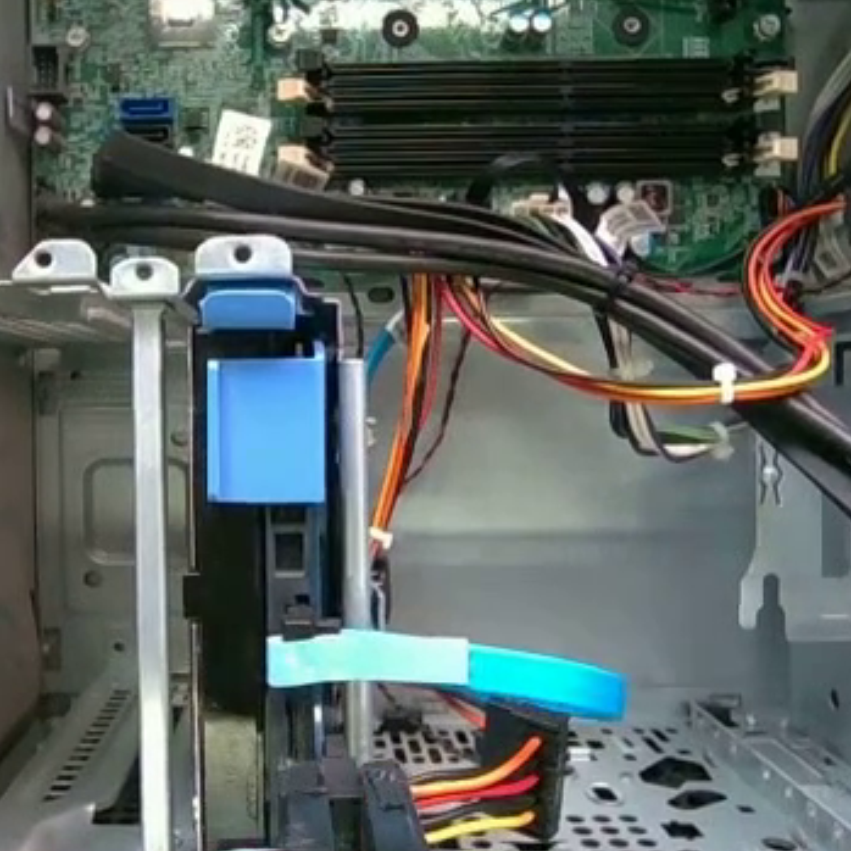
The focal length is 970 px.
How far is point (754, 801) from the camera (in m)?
0.260
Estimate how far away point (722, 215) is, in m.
0.312
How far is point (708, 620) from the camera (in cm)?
33.1
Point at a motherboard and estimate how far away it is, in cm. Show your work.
Position in the image: (352, 8)
Opposite edges: (32, 49), (786, 49)
Apparent span = 786 − 32 = 754 px
True span ≈ 24.3 cm
Depth = focal length × true span / apparent span = 970 × 24.3 / 754 = 31.3 cm
